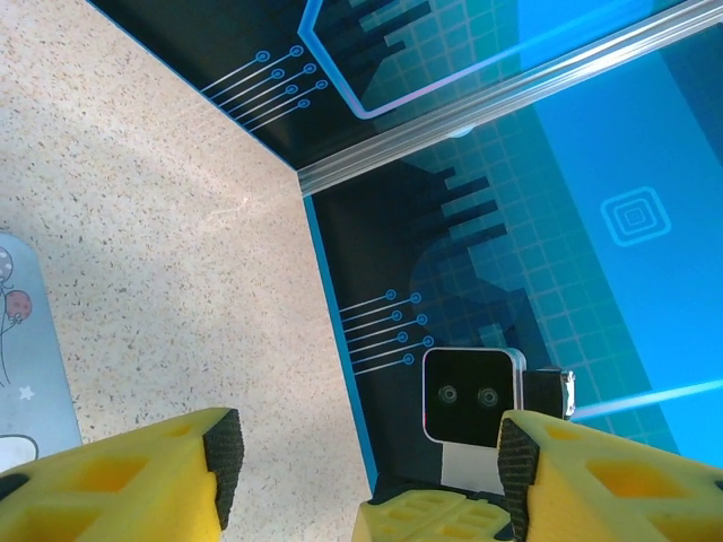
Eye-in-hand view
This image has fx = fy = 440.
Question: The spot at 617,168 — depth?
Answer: 25.7 inches

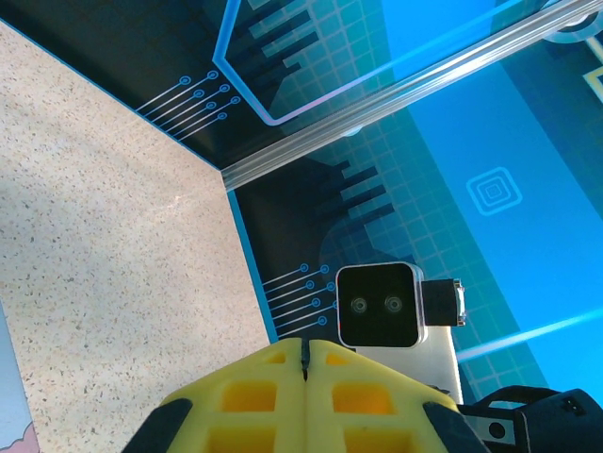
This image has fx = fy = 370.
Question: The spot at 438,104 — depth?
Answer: 28.7 inches

